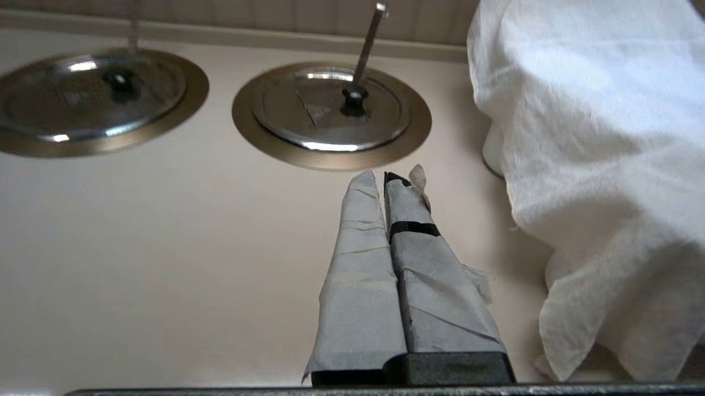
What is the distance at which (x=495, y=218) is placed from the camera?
429 millimetres

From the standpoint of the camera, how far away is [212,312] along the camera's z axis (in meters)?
0.30

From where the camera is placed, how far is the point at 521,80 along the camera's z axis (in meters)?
0.38

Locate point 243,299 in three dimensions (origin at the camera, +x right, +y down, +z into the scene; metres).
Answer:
(-0.097, 0.088, 0.309)

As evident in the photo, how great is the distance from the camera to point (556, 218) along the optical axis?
0.32 meters

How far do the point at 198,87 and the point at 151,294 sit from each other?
1.228 feet

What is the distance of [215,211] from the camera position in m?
0.37

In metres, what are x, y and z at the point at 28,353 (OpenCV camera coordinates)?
(-0.243, 0.115, 0.262)

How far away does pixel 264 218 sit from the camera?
37.3 cm

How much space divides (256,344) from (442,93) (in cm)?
51.3

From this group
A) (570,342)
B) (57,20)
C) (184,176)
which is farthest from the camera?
(57,20)

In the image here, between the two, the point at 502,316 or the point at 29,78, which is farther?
the point at 29,78

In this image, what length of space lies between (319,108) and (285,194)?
185mm

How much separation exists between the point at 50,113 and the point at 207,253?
0.32m

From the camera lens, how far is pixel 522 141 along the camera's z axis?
380 mm

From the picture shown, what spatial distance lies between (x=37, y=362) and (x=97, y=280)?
6.9cm

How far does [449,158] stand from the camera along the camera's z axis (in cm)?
50.0

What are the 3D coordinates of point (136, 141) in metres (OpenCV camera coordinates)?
(-0.281, -0.075, 0.454)

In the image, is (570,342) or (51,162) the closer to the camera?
(570,342)

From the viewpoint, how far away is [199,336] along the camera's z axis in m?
0.28

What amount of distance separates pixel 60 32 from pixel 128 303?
595mm

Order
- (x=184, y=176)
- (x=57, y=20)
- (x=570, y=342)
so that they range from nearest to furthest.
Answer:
1. (x=570, y=342)
2. (x=184, y=176)
3. (x=57, y=20)

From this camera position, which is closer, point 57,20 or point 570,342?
point 570,342
